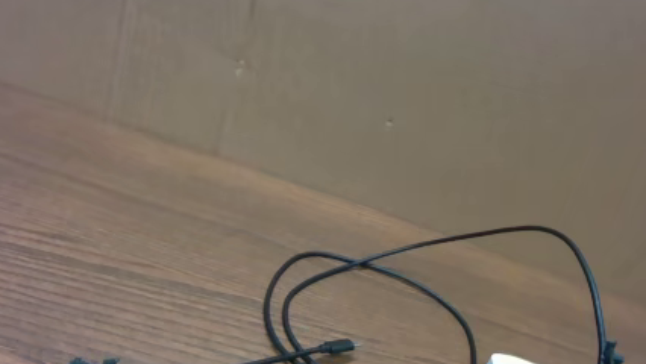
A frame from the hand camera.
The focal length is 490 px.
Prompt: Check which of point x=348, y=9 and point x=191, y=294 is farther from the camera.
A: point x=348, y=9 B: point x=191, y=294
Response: A: point x=348, y=9

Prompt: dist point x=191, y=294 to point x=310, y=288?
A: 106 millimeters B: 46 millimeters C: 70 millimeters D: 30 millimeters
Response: A: 106 millimeters

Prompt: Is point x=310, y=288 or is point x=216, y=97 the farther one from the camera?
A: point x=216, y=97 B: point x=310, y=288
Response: A: point x=216, y=97

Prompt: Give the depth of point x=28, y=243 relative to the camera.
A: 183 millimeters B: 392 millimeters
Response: B: 392 millimeters

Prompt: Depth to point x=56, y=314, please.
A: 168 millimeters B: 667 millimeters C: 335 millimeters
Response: C: 335 millimeters

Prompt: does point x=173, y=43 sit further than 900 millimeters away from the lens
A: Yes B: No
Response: B: No

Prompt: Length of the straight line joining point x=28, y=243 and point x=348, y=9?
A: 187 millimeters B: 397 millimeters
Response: B: 397 millimeters

